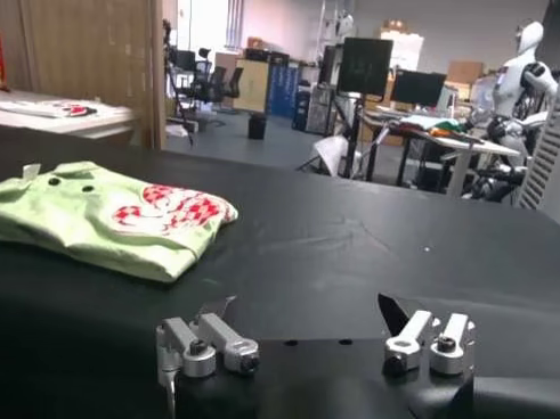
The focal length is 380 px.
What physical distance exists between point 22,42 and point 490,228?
1840 millimetres

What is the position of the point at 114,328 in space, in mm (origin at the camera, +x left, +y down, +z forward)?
(133, 96, 303)

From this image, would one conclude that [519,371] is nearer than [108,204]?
Yes

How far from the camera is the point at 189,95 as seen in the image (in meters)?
6.246

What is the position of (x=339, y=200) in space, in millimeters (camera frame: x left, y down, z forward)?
(-108, -15, 679)

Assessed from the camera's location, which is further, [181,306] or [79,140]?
[79,140]

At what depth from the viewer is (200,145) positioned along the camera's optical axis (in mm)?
4728

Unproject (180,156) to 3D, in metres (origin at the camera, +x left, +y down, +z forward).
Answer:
(0.215, -0.115, 0.825)

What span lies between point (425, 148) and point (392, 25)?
3976 mm

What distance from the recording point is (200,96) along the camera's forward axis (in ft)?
20.907

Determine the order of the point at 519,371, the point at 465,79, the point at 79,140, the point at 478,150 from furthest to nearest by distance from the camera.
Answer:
the point at 465,79 > the point at 478,150 > the point at 79,140 > the point at 519,371

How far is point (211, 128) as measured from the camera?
19.430ft

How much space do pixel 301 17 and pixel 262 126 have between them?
2971 millimetres

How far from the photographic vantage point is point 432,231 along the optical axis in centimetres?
58.6

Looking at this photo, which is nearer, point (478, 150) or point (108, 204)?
point (108, 204)

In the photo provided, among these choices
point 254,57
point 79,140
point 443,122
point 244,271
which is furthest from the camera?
point 254,57

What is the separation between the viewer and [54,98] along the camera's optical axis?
137.4 centimetres

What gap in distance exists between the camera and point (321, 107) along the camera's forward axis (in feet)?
21.348

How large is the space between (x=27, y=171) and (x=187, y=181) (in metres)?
0.240

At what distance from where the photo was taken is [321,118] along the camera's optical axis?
655.4 centimetres

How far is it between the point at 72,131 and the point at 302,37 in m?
7.007

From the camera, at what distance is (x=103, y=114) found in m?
1.214

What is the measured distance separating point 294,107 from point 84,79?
19.014 ft
